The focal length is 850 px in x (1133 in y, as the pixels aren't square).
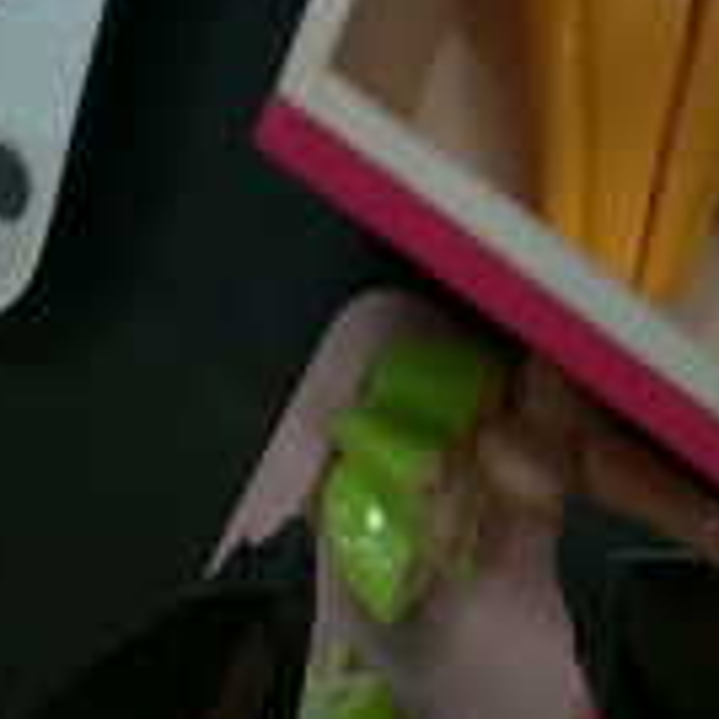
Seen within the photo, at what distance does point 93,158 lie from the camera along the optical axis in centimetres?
25.7

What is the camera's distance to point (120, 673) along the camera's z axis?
92 mm

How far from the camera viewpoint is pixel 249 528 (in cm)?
23.5

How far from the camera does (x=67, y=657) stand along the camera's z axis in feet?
0.862

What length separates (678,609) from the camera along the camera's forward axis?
3.91 inches
